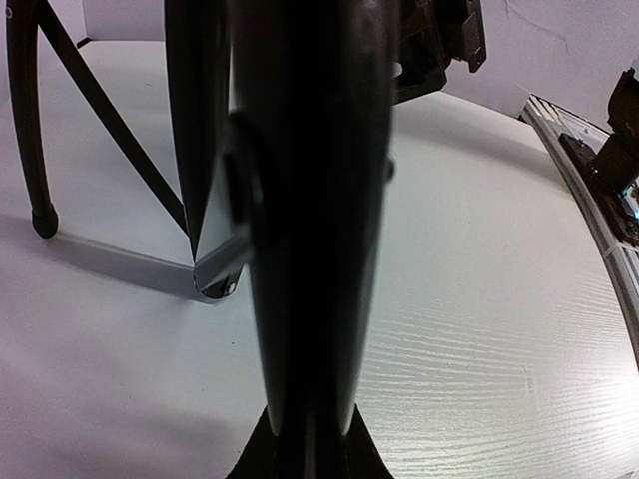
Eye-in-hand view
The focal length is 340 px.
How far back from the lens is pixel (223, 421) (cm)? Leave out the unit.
14.2
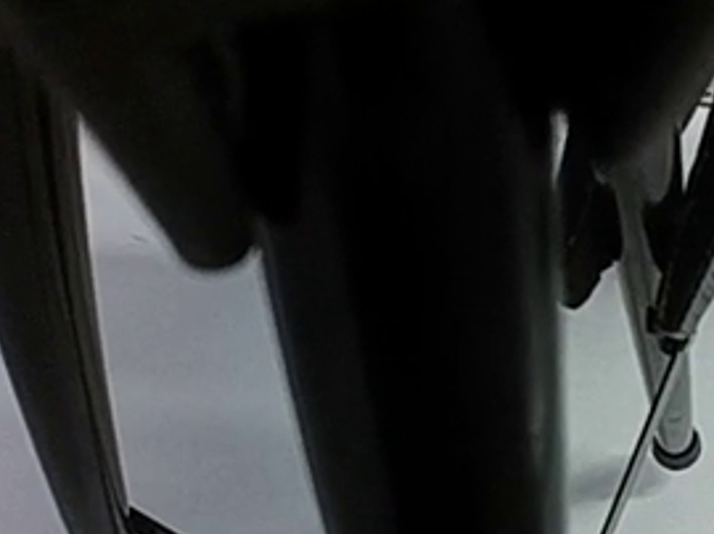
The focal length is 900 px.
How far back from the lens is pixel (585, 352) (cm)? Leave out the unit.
38.0
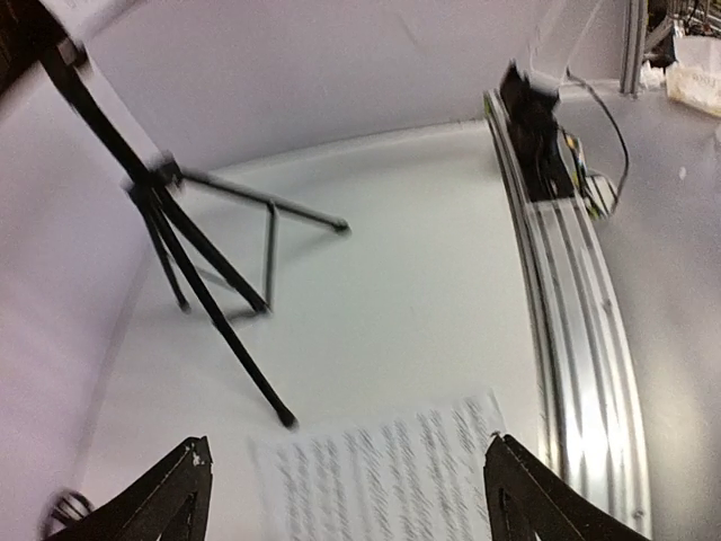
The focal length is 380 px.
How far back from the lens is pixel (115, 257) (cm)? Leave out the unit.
69.5
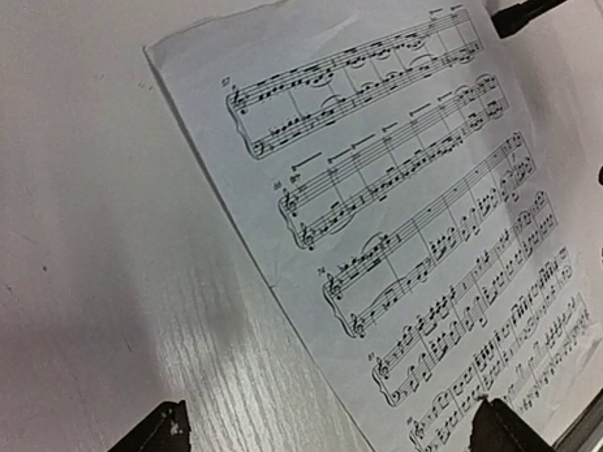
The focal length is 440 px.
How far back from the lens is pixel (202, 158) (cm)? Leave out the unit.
16.6
